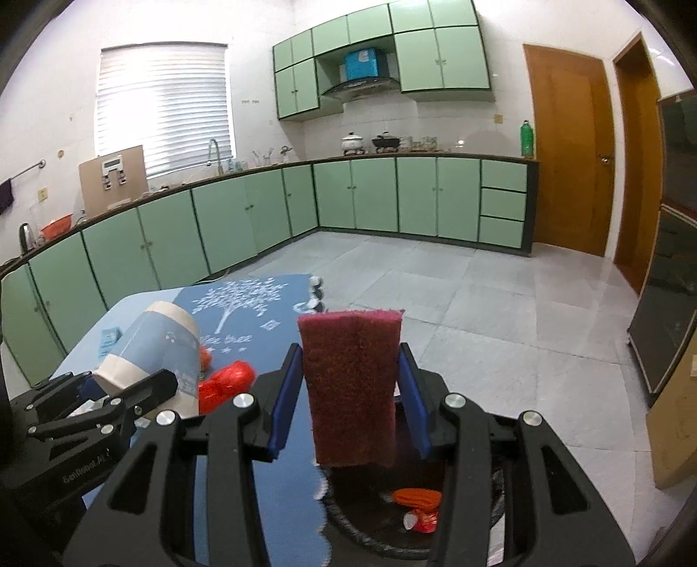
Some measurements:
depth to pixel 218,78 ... 1.84 meters
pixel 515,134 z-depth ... 1.80 meters
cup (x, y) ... 157,345
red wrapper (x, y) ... 226,380
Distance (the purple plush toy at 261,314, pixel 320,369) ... no purple plush toy in view
